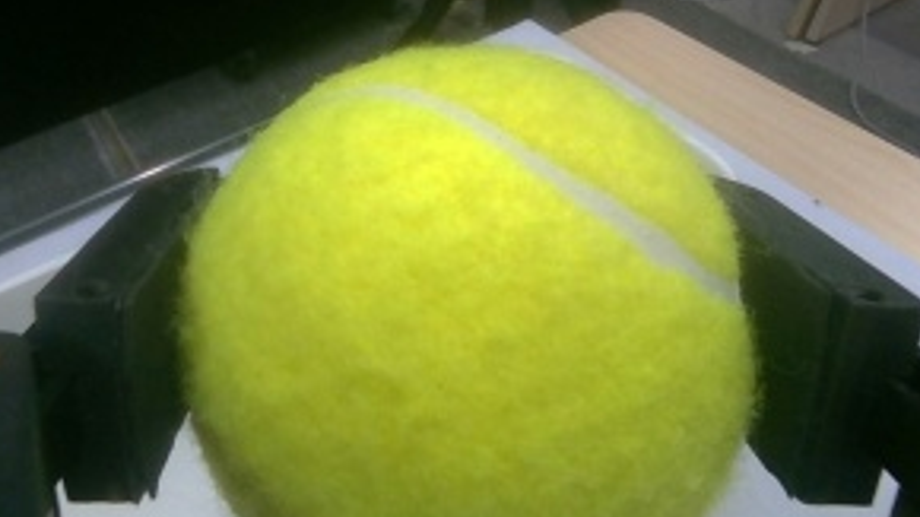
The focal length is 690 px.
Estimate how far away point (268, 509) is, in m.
0.071
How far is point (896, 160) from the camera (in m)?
0.376
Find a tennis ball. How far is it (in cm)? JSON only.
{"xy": [467, 309], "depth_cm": 6.4}
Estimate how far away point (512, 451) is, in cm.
6.3
